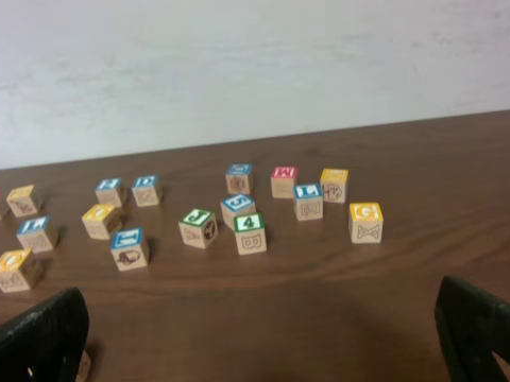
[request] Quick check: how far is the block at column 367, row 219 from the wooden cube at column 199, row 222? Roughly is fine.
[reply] 173 mm
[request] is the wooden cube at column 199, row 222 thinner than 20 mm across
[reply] no
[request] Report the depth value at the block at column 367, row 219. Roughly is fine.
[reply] 343 mm
